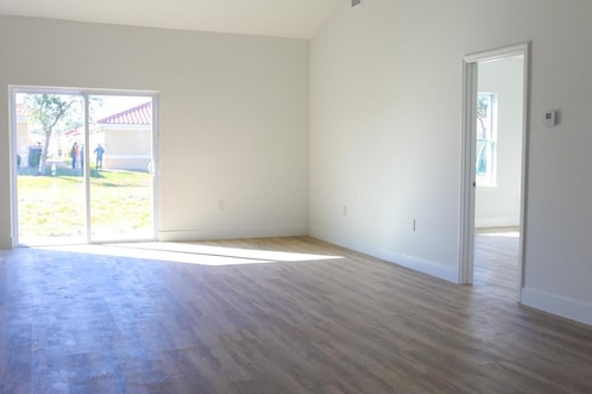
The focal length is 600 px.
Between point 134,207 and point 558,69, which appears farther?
point 134,207

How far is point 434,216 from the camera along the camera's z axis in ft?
19.6

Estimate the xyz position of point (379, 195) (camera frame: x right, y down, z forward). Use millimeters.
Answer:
(980, -14, 6982)

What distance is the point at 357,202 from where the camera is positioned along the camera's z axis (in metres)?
7.52

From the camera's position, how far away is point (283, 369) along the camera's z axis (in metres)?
3.41

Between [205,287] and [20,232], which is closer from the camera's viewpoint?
[205,287]

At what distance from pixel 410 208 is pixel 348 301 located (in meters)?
1.77

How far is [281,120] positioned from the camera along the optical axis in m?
8.82

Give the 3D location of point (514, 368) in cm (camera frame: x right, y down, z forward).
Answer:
(125, 98, 340)

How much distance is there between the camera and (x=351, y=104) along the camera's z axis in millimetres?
7605

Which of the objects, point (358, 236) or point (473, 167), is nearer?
point (473, 167)

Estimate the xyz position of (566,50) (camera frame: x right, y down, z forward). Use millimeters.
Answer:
(2005, -1085, 4367)

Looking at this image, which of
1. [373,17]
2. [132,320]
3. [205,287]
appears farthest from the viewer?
[373,17]

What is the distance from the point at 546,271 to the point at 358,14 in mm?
4121

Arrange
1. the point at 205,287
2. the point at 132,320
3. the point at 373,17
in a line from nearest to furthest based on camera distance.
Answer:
the point at 132,320, the point at 205,287, the point at 373,17

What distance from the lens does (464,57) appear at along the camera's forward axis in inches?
216

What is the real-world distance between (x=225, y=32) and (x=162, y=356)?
5764 millimetres

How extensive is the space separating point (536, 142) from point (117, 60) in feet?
18.1

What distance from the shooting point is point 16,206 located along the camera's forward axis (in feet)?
25.4

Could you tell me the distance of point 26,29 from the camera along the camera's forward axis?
7552mm

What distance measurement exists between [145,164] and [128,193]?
1.45 ft

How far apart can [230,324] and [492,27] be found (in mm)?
3315

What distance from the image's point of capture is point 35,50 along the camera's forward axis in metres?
7.60
